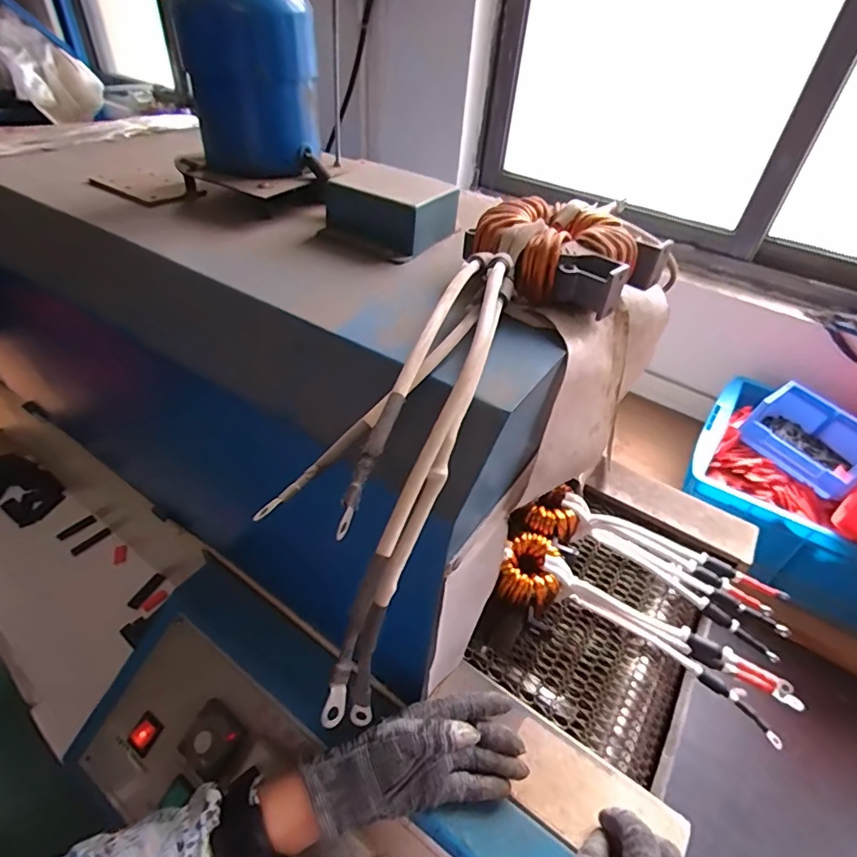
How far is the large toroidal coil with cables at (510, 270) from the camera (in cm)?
31.3
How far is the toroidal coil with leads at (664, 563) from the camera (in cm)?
57.0
